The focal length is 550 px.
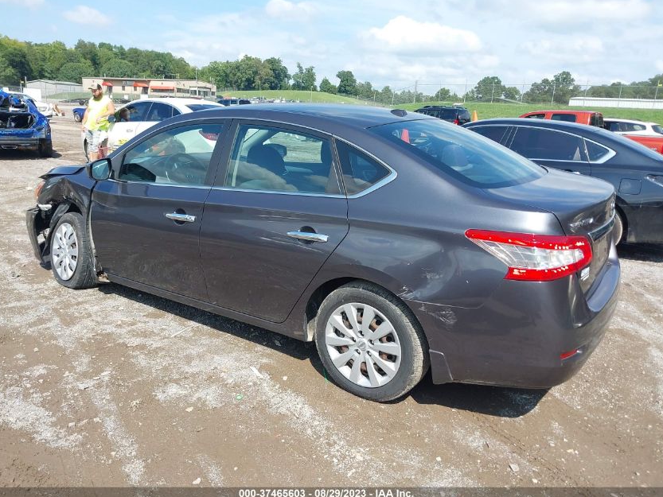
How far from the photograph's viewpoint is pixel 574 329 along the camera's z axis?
275cm

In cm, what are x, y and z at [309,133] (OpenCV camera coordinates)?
(-14, -73, 349)

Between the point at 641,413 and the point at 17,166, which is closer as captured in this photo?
the point at 641,413

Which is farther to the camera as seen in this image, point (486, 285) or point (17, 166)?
point (17, 166)

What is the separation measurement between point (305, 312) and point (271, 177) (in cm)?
91

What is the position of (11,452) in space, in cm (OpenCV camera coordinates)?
(-163, 104, 278)

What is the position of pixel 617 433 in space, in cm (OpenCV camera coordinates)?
(160, 104, 306)

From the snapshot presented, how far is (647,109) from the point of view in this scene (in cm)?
4525

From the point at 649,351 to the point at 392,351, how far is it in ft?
7.50

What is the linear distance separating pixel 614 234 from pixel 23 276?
17.0ft

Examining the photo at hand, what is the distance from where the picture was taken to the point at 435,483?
2.64 metres

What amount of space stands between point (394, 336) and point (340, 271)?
1.58 ft

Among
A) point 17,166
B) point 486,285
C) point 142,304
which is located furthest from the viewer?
point 17,166

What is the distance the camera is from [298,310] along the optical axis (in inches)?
136

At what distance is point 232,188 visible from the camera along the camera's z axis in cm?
368

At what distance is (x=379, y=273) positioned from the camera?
2999 mm

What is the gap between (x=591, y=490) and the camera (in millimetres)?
2617

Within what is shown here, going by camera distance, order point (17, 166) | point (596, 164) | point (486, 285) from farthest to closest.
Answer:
point (17, 166) → point (596, 164) → point (486, 285)

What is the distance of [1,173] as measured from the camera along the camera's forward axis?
37.0 ft

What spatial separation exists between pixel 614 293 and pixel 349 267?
1.56 metres

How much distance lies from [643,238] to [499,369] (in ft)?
14.7

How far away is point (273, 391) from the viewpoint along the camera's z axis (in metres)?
3.41

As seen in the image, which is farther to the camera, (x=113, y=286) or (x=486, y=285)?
(x=113, y=286)
